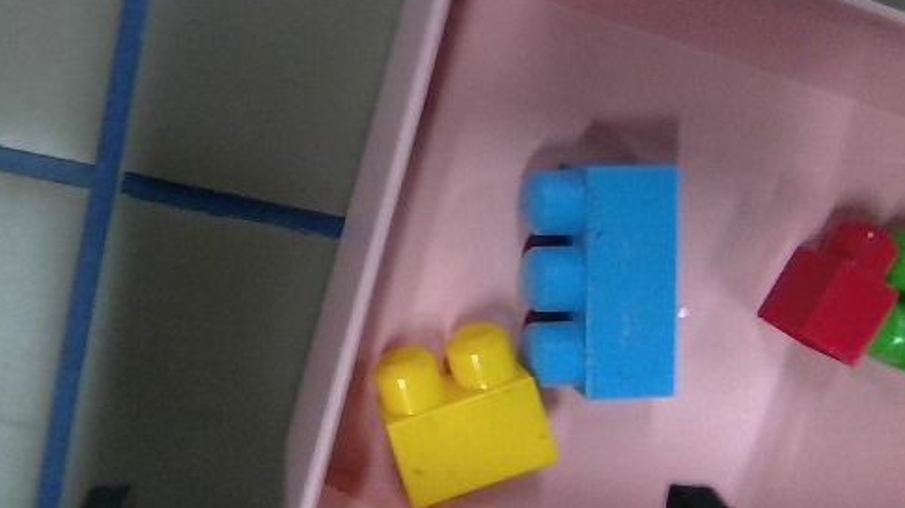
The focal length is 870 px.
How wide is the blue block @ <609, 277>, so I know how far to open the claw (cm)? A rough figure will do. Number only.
6

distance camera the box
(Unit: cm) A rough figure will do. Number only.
36

